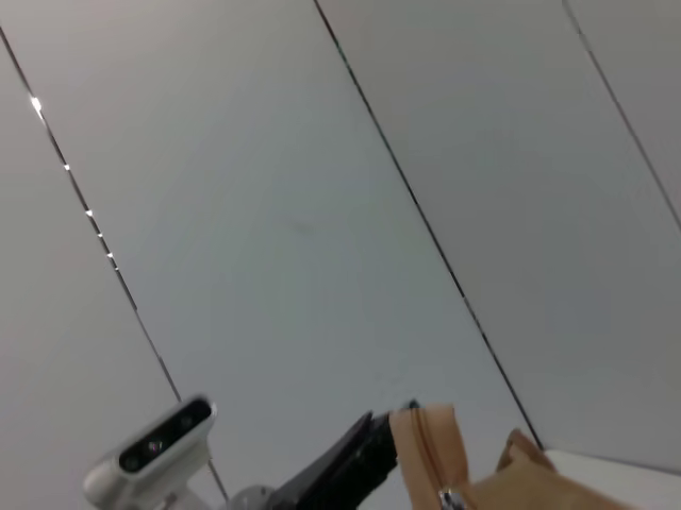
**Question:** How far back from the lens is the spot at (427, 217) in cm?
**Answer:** 91.8 cm

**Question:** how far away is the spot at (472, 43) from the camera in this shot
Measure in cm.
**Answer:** 71.6 cm

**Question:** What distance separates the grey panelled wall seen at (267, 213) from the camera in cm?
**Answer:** 85.7 cm

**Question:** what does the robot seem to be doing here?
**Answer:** handling a piece of tan fabric

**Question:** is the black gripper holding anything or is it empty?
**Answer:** looks like it's holding tan material

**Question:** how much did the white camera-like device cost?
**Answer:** the photo can't tell you what it cost.

